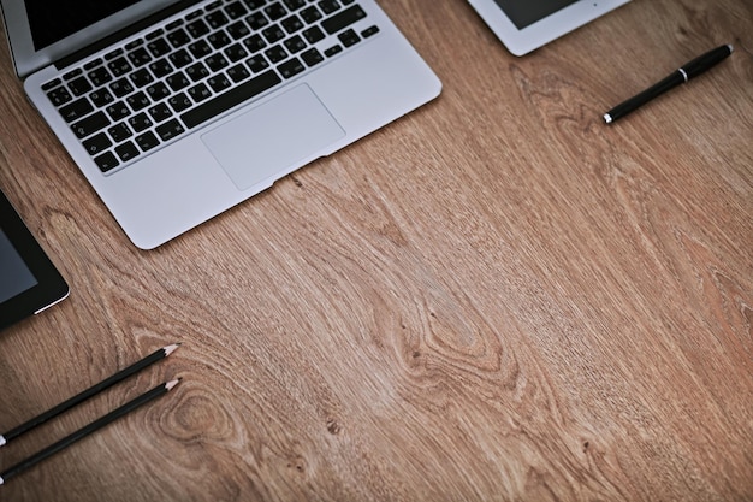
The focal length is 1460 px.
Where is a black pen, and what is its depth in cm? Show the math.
Location: (670, 82)
Opposite edges: (604, 120), (731, 46)
Apparent size = sqrt((731 - 604)^2 + (120 - 46)^2) = 147 px
Actual size: about 13.4 cm
Distance from the camera = focal length * actual size / apparent size = 1460 * 13.4 / 147 = 133.1 cm
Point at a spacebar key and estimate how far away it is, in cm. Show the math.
Location: (230, 99)
Opposite edges: (183, 122), (277, 75)
Apparent size = sqrt((277 - 183)^2 + (122 - 75)^2) = 105 px
Actual size: about 9.3 cm
Distance from the camera = focal length * actual size / apparent size = 1460 * 9.3 / 105 = 129.3 cm
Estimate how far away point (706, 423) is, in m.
1.22
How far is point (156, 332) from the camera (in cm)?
122.4
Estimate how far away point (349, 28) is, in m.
1.33
